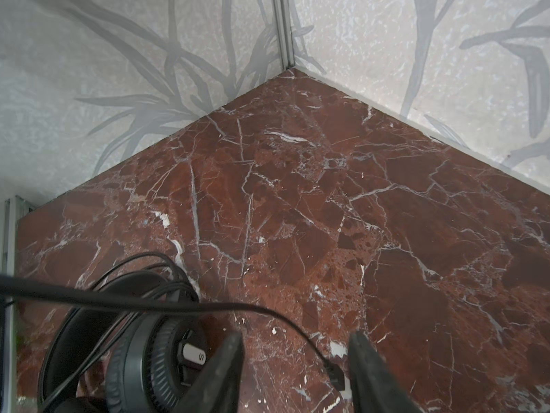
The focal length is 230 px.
Operator: If the headphones were pushed directly toward the centre of the photo, which way would it move in the image, right or left?
[A] left
[B] right
Robot: [B] right
Operator: Which side of the plug needs a block so the headphones can't slide sideways into it, left or right, from the camera's view?
[A] left
[B] right
Robot: [A] left
Operator: If the plug were slid left in the camera's view with the gripper held still, would the two get closer?
[A] yes
[B] no
Robot: [A] yes
